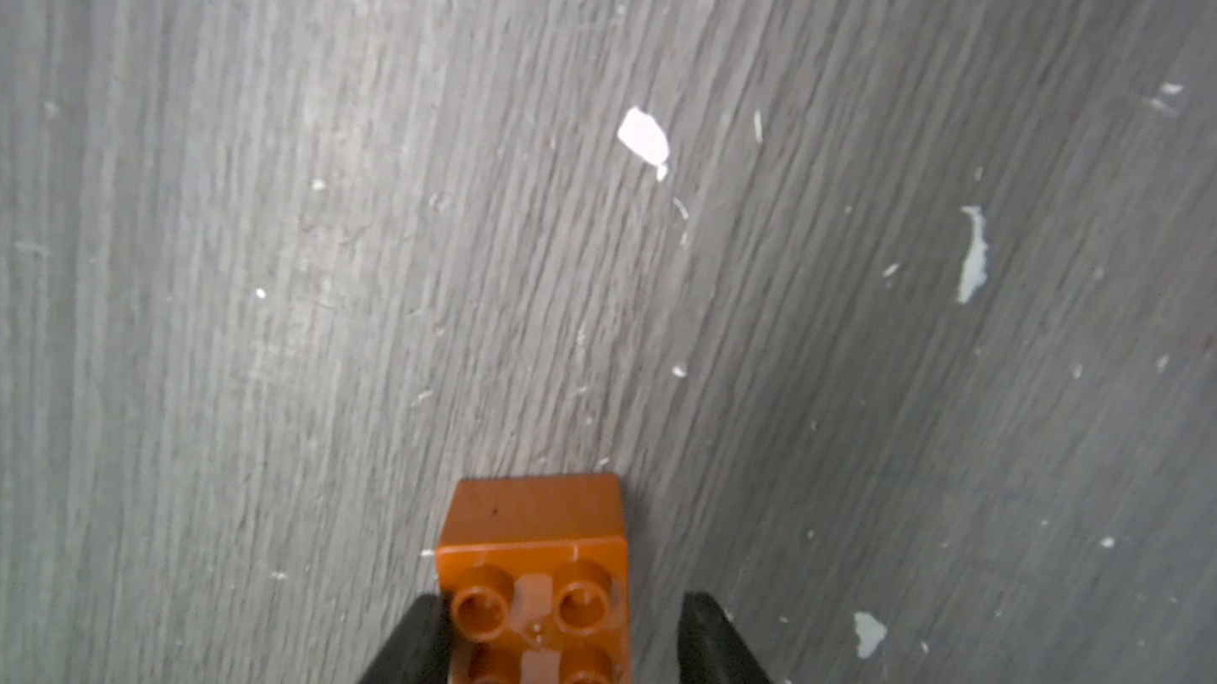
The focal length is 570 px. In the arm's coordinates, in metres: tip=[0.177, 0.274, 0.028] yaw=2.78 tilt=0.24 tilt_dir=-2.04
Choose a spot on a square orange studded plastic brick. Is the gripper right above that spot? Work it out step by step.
Square orange studded plastic brick: at (532, 532)
Going straight down, the gripper lands at: (588, 618)
Gap right in the picture ≈ -0.009 m
Gap up in the picture ≈ 0.015 m
Picture right, in the arm's axes = (cos(yaw), sin(yaw)) = (cos(2.78), sin(2.78)) = (-0.935, 0.354)
Picture up, in the arm's axes = (-sin(yaw), cos(yaw)) = (-0.354, -0.935)
Move = gap right · picture right + gap up · picture up = -0.009 · (-0.935, 0.354) + 0.015 · (-0.354, -0.935) = (0.003, -0.017) m
New position = tip + move = (0.177, 0.274) + (0.003, -0.017) = (0.180, 0.257) m
Length of the move = √(0.003² + (-0.017)²) = 0.017 m
Lined up (within 0.02 m)? 0.017 < 0.02, so yes
